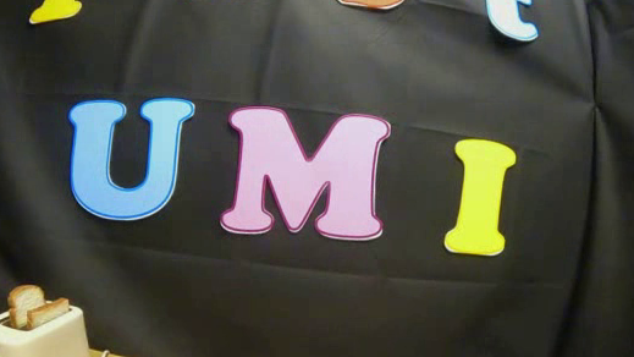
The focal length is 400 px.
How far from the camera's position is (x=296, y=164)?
33.04 inches

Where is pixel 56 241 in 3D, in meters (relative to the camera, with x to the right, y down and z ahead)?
(-0.624, 0.146, 0.798)

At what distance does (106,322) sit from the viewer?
0.782m

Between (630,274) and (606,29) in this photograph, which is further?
(606,29)

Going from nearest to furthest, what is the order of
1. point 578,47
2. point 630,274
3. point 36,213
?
point 630,274 < point 36,213 < point 578,47

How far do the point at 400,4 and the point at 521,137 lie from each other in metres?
0.481

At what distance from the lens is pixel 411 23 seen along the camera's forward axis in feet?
2.934

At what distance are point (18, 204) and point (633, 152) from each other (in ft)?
5.006

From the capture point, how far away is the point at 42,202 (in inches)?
31.73

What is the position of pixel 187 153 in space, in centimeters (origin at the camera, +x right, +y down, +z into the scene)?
(-27.9, -6.7, 83.3)

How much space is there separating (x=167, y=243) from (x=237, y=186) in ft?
0.681

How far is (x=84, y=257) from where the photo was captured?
31.43 inches

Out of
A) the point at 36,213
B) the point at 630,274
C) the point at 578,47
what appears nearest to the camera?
the point at 630,274

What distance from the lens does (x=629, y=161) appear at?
30.21 inches

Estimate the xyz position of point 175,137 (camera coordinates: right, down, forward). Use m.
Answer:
(-0.309, -0.108, 0.836)

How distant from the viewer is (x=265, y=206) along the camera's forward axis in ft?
2.714

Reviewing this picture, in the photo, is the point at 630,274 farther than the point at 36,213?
No

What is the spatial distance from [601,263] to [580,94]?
0.523m

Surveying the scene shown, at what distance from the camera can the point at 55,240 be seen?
2.620 feet

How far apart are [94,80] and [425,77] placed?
78.6cm

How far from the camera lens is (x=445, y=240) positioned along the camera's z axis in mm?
837

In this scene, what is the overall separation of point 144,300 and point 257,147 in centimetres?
45.7
